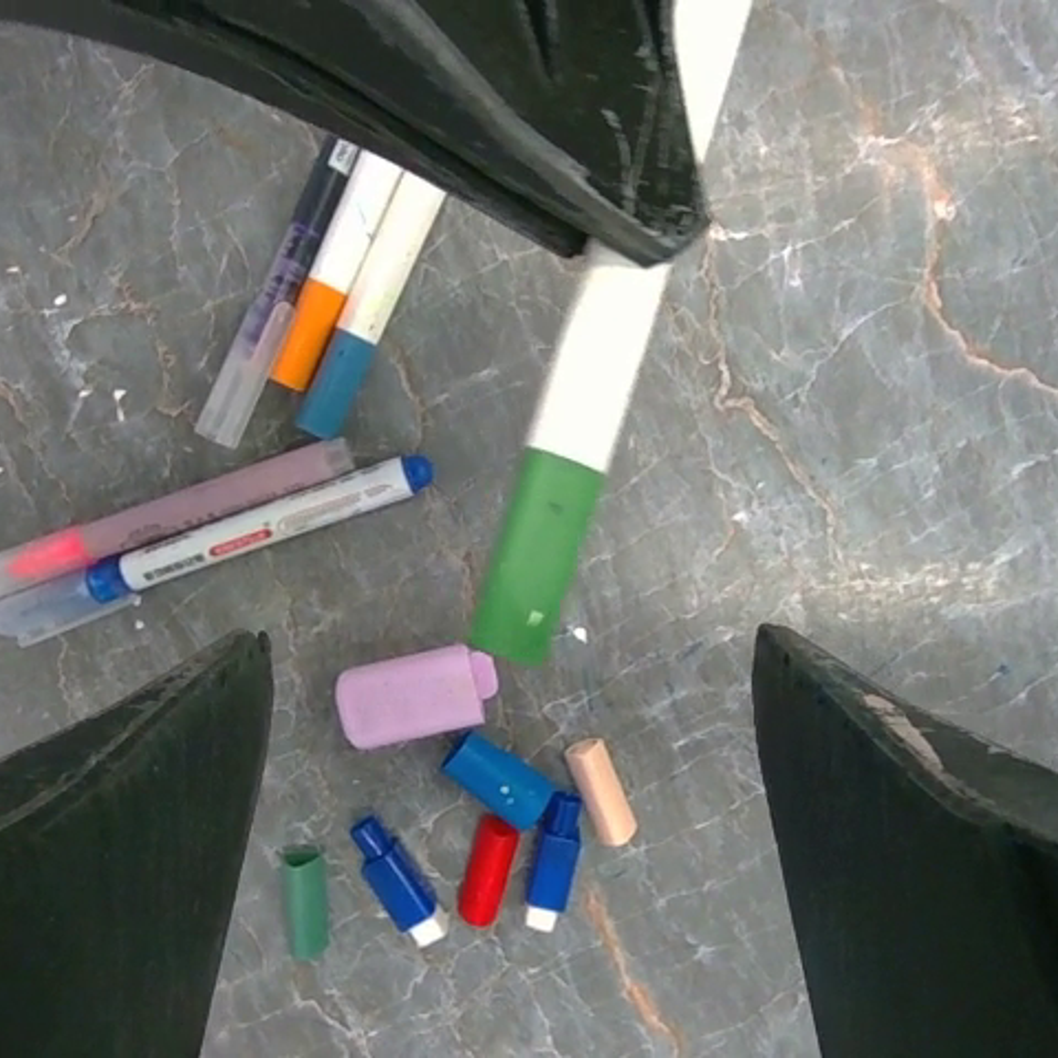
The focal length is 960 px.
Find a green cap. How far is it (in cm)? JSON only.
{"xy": [556, 494], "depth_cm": 13.6}
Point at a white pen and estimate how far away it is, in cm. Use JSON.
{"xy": [95, 594], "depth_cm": 27.1}
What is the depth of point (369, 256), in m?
0.264
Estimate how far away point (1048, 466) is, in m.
0.280
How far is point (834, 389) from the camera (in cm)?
27.7
